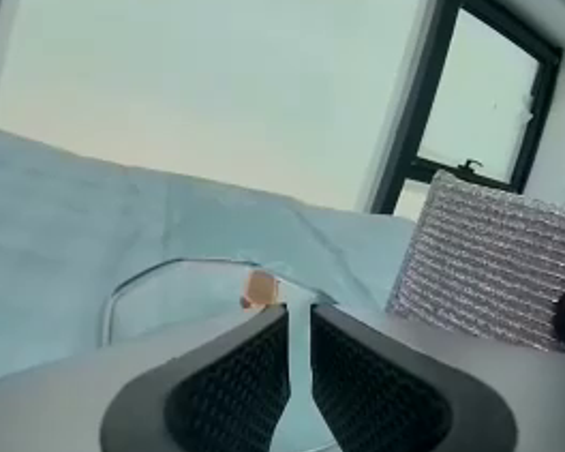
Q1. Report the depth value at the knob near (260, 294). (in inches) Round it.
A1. About 13 inches.

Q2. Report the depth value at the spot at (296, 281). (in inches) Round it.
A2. About 20 inches.

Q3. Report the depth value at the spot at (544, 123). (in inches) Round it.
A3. About 54 inches.

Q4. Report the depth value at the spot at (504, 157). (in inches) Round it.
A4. About 59 inches.

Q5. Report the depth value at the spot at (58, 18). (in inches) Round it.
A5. About 32 inches.

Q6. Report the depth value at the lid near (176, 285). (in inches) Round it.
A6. About 16 inches.

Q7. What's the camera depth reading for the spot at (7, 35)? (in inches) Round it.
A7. Close to 32 inches.

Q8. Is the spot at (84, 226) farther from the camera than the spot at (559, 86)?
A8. No.

